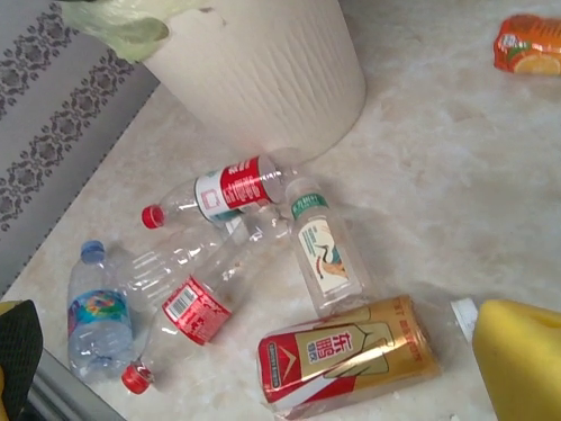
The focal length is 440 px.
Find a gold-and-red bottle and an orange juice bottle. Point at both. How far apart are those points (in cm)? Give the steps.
Gold-and-red bottle: at (344, 355), depth: about 34.4 cm
Orange juice bottle: at (552, 46), depth: about 43.8 cm
Offset in the image plane: about 34.9 cm
Depth offset = 43.8 - 34.4 = 9.4 cm
Distance = sqrt(offset in the image plane^2 + depth offset^2) = sqrt(34.9^2 + 9.4^2) = 36.1 cm
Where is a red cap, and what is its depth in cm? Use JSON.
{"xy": [153, 216], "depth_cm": 59.7}
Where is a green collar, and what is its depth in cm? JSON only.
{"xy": [309, 204], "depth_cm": 47.2}
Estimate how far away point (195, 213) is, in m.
0.563
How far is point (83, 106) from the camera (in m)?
0.867
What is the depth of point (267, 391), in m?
0.356
